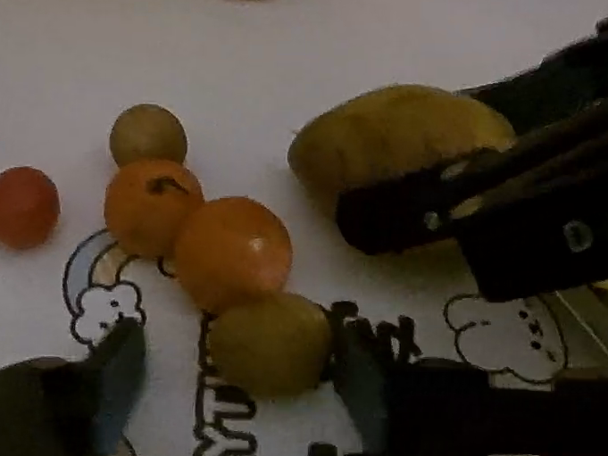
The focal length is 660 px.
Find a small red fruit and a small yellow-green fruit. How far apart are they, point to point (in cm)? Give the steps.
Small red fruit: at (20, 206), depth ~ 18.5 cm
Small yellow-green fruit: at (270, 342), depth ~ 15.2 cm
Difference in the image plane ~ 7.7 cm
Depth difference = 18.5 - 15.2 = 3.3 cm
Straight-line distance = sqrt(difference in the image plane**2 + depth difference**2) = sqrt(7.7**2 + 3.3**2) = 8.4 cm
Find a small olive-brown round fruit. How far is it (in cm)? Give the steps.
Position in the image: (146, 136)
Opposite edges: (109, 136), (185, 133)
Size in the image = sqrt((185 - 109)**2 + (136 - 133)**2) = 76 px
Real size ~ 2.4 cm
Distance = focal length * real size / size in the image = 660 * 2.4 / 76 = 20.8 cm
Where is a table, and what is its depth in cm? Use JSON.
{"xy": [412, 20], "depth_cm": 34.2}
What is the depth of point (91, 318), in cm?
17.7
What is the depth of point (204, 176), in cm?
22.9
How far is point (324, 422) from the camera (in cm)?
15.8
